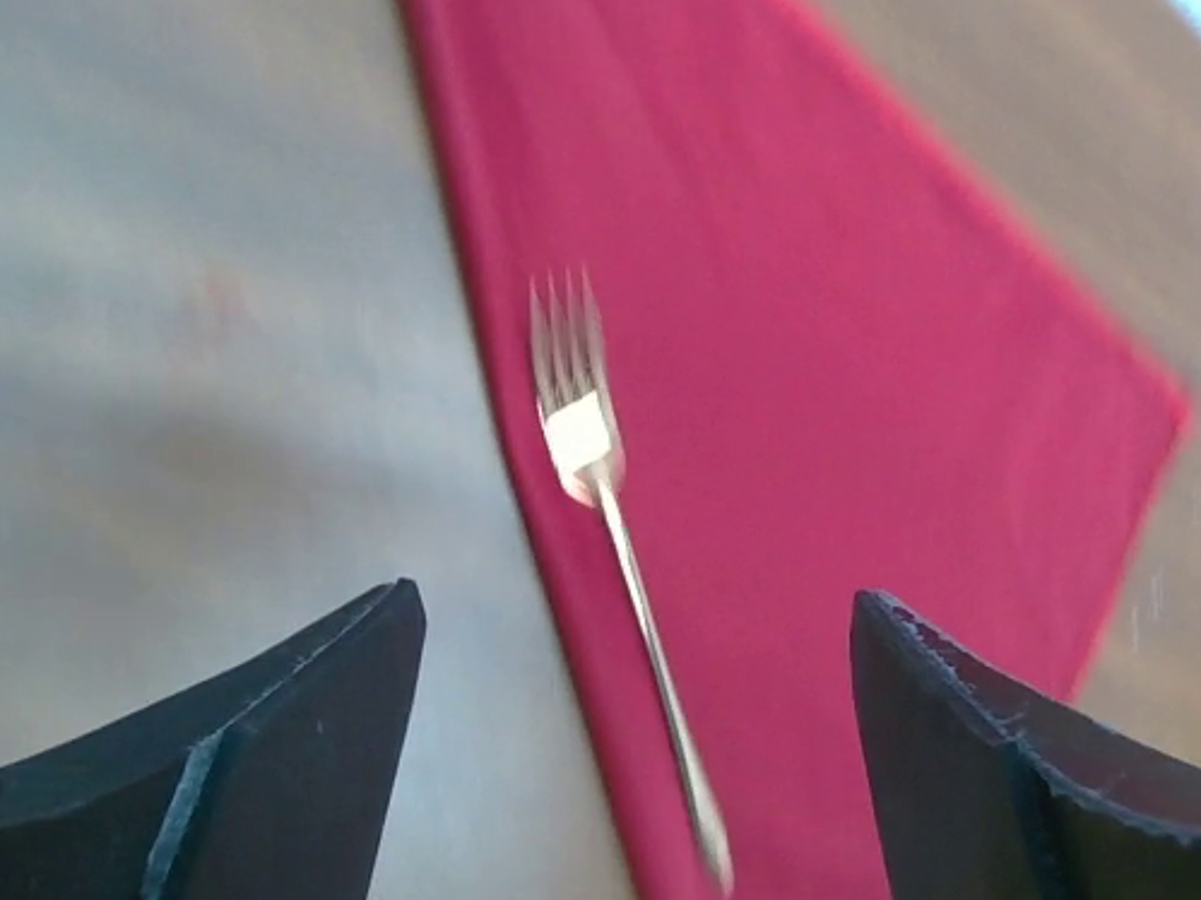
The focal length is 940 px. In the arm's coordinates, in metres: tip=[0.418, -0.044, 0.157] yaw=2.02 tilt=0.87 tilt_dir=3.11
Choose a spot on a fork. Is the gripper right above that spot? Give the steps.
Fork: pixel (581, 431)
Going straight down, the gripper lands at: (419, 501)
Offset right in the picture ~ 0.050 m
Offset up in the picture ~ 0.018 m
Picture right, in the arm's axes = (cos(yaw), sin(yaw)) = (cos(2.02), sin(2.02)) = (-0.434, 0.901)
Picture up, in the arm's axes = (-sin(yaw), cos(yaw)) = (-0.901, -0.434)
Move = offset right * picture right + offset up * picture up = 0.050 * (-0.434, 0.901) + 0.018 * (-0.901, -0.434) = (-0.038, 0.037) m
Goal = tip + move = (0.418, -0.044) + (-0.038, 0.037) = (0.380, -0.007) m
Length of the move = sqrt((-0.038)**2 + 0.037**2) = 0.053 m
Lined up (within 0.02 m)? 0.053 >= 0.02, so no
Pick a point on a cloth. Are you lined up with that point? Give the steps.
Cloth: pixel (870, 395)
Going straight down, the gripper lands at: (419, 501)
Offset right in the picture ~ 0.166 m
Offset up in the picture ~ 0.028 m
Picture right, in the arm's axes = (cos(yaw), sin(yaw)) = (cos(2.02), sin(2.02)) = (-0.434, 0.901)
Picture up, in the arm's axes = (-sin(yaw), cos(yaw)) = (-0.901, -0.434)
Move = offset right * picture right + offset up * picture up = 0.166 * (-0.434, 0.901) + 0.028 * (-0.901, -0.434) = (-0.097, 0.137) m
Goal = tip + move = (0.418, -0.044) + (-0.097, 0.137) = (0.321, 0.093) m
Length of the move = sqrt((-0.097)**2 + 0.137**2) = 0.168 m
Lined up (within 0.02 m)? 0.168 >= 0.02, so no
